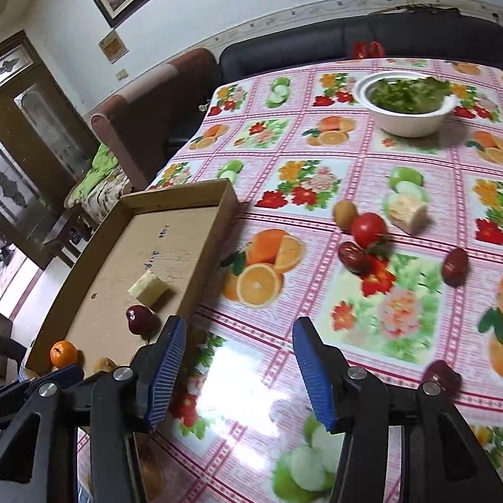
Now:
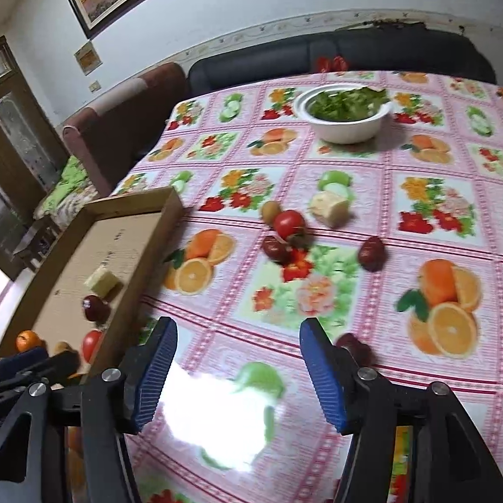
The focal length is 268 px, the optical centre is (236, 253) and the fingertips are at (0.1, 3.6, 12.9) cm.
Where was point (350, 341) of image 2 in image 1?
[442, 370]
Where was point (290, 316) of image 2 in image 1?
[373, 337]
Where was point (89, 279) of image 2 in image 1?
[133, 286]
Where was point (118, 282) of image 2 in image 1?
[167, 289]
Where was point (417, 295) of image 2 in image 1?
[496, 314]
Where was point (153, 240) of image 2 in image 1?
[209, 241]
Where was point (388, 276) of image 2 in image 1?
[470, 292]
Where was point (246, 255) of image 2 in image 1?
[318, 262]
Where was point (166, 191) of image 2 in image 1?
[220, 184]
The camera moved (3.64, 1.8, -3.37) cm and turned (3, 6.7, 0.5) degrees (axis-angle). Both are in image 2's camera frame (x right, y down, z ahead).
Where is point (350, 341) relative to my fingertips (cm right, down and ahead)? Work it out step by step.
In image 1: (442, 370)
Lens distortion: too large to triangulate
Estimated depth ≈ 15.7 cm
Right of the camera ≈ 7.5 cm
Down from the camera ≈ 5.7 cm
From the fingertips = (right, down, depth) - fingertips = (7.5, 5.7, 15.7) - (0.1, 3.6, 12.9) = (7.4, 2.1, 2.8) cm
Would closing now pinch that exact spot? no
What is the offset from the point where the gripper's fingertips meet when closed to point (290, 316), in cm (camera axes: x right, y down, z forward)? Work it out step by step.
In image 1: (373, 337)
Lens distortion: too large to triangulate
Estimated depth ≈ 20.9 cm
Right of the camera = (x - centre x) × depth / focal length = (290 - 236) × 20.9 / 268 = 4.2 cm
Down from the camera = (y - centre y) × depth / focal length = (316 - 253) × 20.9 / 268 = 4.9 cm
From the fingertips = (right, down, depth) - fingertips = (4.2, 4.9, 20.9) - (0.1, 3.6, 12.9) = (4.1, 1.3, 8.0) cm
Would closing now pinch that exact spot? no
